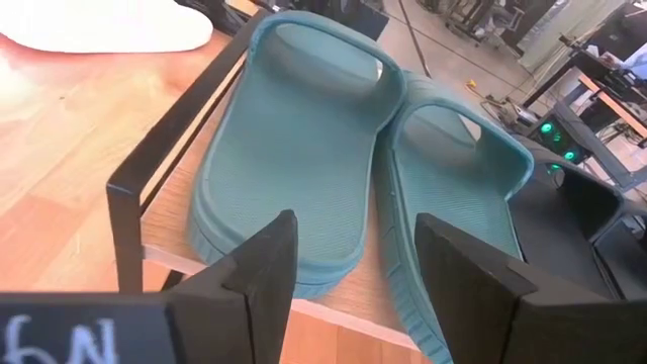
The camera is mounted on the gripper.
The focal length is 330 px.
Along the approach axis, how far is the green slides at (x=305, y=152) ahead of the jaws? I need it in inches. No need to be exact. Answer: 3 in
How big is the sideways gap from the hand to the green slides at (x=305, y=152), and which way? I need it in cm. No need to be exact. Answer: Left: 2 cm
